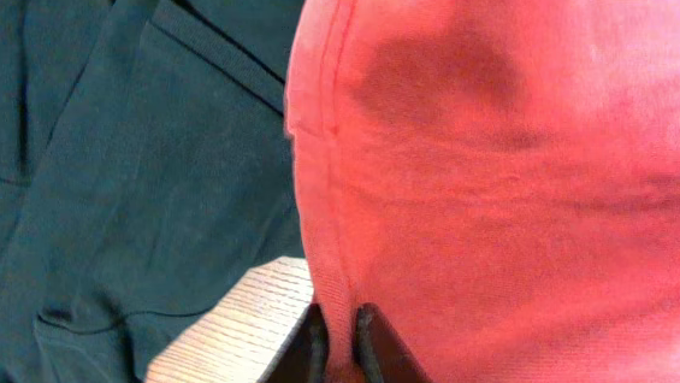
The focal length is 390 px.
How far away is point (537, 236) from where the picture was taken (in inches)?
6.21

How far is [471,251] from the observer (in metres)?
0.16

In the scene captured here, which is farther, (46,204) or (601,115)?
(46,204)

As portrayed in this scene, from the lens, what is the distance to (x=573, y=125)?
15.8cm

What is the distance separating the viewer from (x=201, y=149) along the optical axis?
18.8cm

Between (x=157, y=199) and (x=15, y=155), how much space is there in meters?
0.09

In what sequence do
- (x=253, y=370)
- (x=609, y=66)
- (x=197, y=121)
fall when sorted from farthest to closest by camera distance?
(x=253, y=370), (x=197, y=121), (x=609, y=66)

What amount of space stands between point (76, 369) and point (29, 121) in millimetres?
135

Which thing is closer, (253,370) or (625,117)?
(625,117)

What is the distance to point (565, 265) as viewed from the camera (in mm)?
156

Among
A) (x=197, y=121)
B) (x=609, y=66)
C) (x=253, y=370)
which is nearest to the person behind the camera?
(x=609, y=66)

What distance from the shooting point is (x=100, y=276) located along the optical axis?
200 millimetres

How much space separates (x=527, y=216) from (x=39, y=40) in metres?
0.25

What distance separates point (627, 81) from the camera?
0.509ft

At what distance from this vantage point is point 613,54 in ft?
0.51

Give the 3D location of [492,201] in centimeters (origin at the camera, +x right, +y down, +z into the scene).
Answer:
(6.3, 0.4, 16.0)

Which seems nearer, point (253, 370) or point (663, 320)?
point (663, 320)

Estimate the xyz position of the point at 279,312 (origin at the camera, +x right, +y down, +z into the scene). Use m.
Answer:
(-0.031, 0.063, 0.206)

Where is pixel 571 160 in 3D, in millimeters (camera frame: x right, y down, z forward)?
(96, -13, 160)

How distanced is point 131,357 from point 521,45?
0.806 ft

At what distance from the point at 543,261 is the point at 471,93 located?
0.244 feet

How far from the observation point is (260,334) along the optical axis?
20.9 cm

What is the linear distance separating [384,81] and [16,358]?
0.25 m
